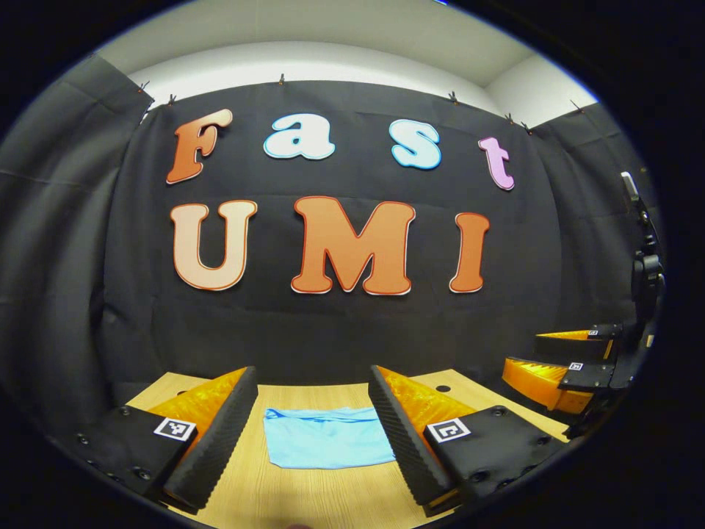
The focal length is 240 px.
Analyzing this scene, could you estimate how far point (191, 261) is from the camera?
0.65m

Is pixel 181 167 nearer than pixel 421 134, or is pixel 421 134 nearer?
pixel 181 167

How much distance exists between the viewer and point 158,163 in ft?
2.05

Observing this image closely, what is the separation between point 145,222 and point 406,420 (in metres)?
0.99

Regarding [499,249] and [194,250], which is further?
[499,249]

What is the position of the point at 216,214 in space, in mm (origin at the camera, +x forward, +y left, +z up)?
(661, 440, 191)

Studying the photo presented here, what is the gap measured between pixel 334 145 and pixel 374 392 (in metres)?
0.81

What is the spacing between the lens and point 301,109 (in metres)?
0.69

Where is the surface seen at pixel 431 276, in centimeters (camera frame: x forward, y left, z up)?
(77.5, -27.3, -4.5)

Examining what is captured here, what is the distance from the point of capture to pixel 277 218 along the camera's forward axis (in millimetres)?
690

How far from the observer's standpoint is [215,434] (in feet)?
0.18

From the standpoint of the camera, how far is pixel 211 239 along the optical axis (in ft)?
2.17

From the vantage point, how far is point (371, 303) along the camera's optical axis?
29.48 inches

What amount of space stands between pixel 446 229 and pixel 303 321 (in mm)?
602

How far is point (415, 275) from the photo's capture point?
30.12 inches

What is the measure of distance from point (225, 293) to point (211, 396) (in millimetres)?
679
